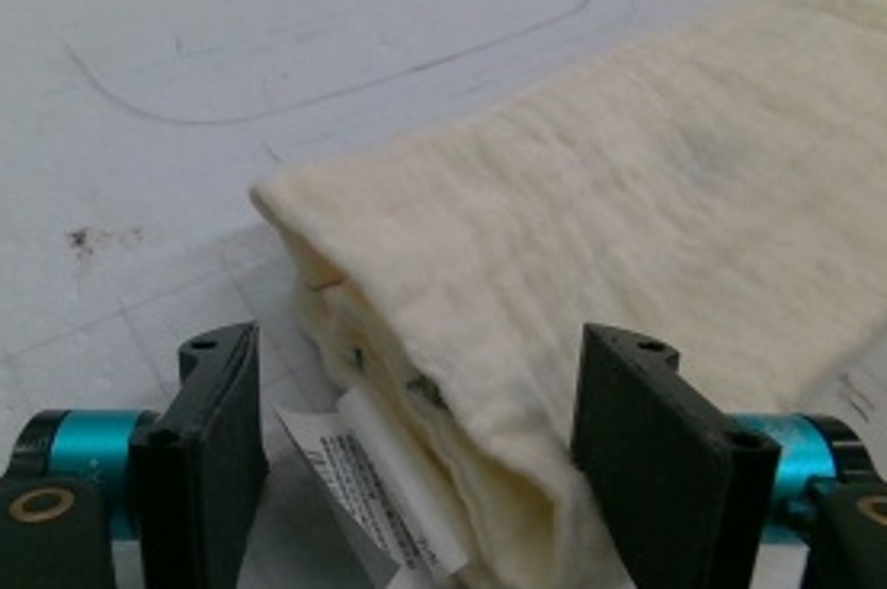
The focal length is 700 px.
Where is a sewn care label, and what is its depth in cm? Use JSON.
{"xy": [405, 545], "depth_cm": 8.7}
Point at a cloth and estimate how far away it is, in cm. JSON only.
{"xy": [722, 193], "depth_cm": 14.0}
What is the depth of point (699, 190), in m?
0.139
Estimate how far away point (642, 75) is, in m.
0.156
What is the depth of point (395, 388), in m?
0.097
